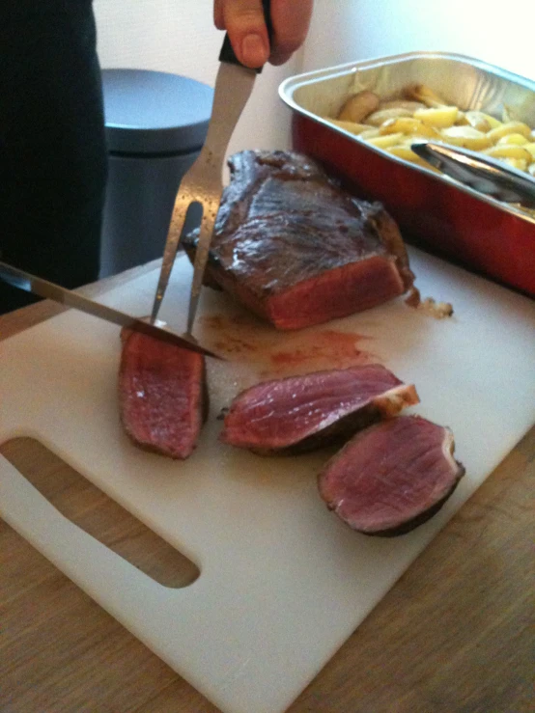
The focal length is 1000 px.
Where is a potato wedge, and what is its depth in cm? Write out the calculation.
Location: (408, 127)
Opposite edges: (381, 123), (437, 131)
Span in pixels = √((437 - 381)² + (131 - 123)²) = 57 px
Physical span ≈ 5.6 cm
Depth = focal length × physical span / span in pixels = 1000 × 5.6 / 57 = 98.2 cm
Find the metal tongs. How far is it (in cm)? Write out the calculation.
Location: (479, 172)
Opposite edges: (411, 144), (534, 196)
Span in pixels = √((534 - 411)² + (196 - 144)²) = 134 px
Physical span ≈ 11.8 cm
Depth = focal length × physical span / span in pixels = 1000 × 11.8 / 134 = 88.1 cm
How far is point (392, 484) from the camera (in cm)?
71.1
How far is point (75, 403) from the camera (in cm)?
77.0
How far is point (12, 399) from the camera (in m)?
0.768
